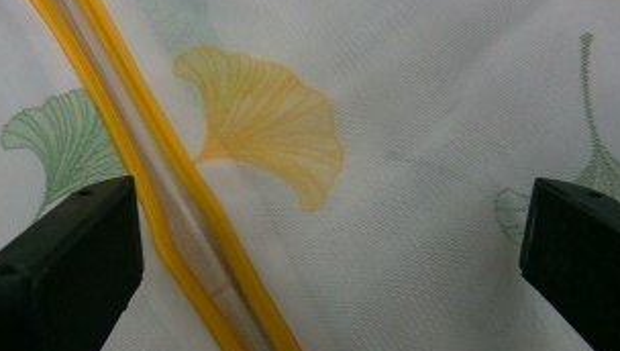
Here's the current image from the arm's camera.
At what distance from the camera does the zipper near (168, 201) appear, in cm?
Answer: Somewhere near 12.0 centimetres.
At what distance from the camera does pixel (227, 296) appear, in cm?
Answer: Somewhere near 11.7 centimetres.
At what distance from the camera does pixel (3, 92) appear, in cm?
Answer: Somewhere near 12.6 centimetres.
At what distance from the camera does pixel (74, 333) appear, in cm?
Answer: Somewhere near 6.8 centimetres.
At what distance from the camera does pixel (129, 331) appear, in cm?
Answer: Somewhere near 11.7 centimetres.
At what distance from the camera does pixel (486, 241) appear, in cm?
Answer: Somewhere near 11.6 centimetres.
